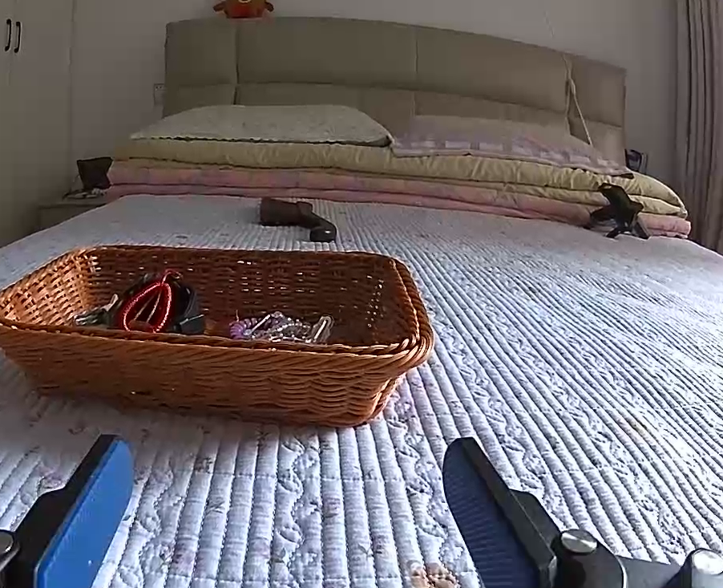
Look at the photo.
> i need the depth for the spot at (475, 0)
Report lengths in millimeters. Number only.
1756
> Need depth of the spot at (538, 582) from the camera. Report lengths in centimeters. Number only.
6.4
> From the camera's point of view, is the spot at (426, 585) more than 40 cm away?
No
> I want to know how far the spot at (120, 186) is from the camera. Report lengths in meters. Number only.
1.177
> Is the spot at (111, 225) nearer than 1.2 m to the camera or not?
Yes
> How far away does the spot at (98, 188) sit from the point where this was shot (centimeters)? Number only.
182.4
